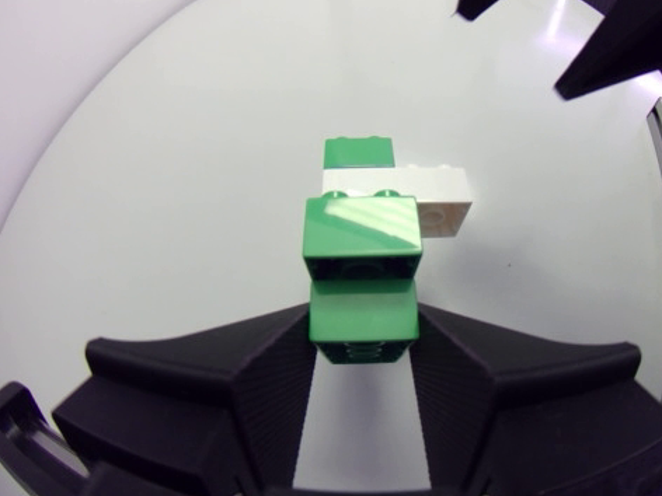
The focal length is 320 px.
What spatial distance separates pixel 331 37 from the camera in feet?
1.072

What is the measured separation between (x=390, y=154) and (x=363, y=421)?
0.148 m

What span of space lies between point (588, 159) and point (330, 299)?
26.8cm

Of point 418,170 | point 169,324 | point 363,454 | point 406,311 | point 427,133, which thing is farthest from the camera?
point 427,133

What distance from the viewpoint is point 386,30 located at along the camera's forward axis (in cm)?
31.9

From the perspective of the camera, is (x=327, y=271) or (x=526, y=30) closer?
(x=327, y=271)

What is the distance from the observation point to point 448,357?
0.203 ft

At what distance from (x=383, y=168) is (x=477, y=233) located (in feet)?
0.335

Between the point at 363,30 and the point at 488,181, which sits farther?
the point at 363,30

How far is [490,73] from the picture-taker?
0.864 ft

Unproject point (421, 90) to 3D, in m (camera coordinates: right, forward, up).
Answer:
(0.083, 0.264, 0.147)

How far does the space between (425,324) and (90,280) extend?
12.06 inches

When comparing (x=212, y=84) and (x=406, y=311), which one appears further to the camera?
(x=212, y=84)

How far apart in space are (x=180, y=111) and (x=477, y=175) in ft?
1.051

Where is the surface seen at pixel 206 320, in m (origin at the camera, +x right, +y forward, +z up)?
(-0.088, 0.209, -0.051)

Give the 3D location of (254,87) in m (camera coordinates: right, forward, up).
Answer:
(-0.086, 0.305, 0.170)

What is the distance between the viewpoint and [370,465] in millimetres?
155

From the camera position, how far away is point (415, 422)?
161 mm

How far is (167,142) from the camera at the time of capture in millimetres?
295

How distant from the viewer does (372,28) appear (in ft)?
1.064

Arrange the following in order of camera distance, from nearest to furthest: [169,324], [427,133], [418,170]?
[418,170]
[169,324]
[427,133]

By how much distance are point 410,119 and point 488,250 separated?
0.130m

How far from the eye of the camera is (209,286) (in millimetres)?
219
